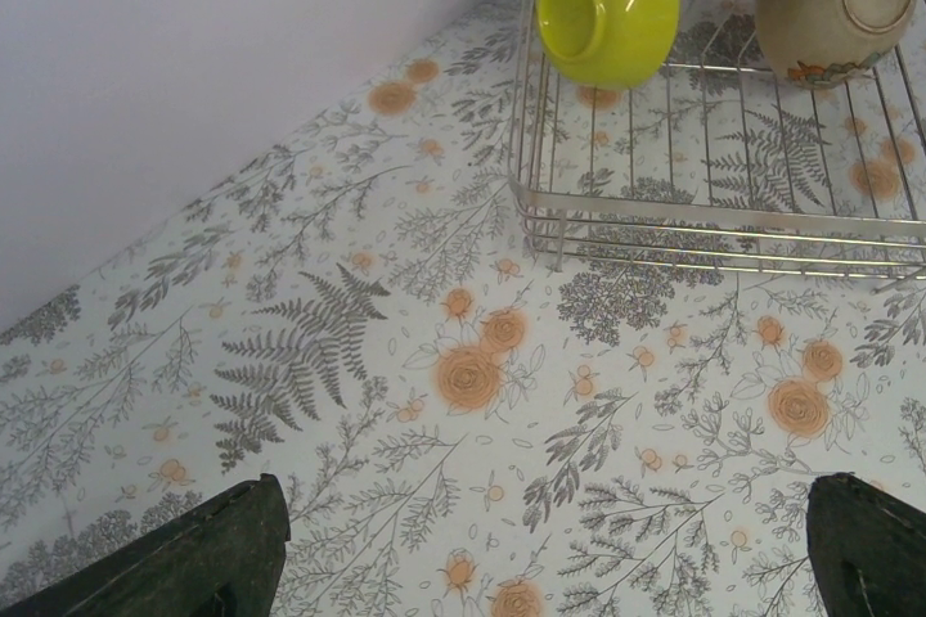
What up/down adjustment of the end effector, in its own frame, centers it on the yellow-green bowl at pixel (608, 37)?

up: 0.078 m

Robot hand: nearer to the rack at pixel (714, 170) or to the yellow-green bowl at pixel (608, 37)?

yellow-green bowl

